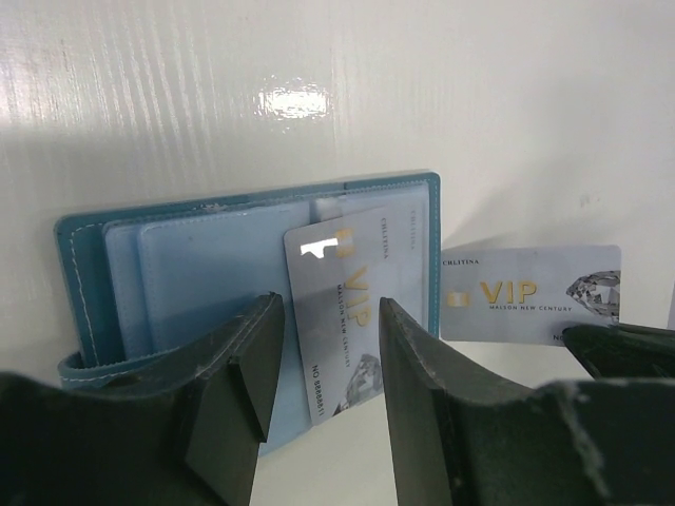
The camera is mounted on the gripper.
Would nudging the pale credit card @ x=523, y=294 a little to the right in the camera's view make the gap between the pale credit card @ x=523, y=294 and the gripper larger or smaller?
larger
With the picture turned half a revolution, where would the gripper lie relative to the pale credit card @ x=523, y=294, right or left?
right
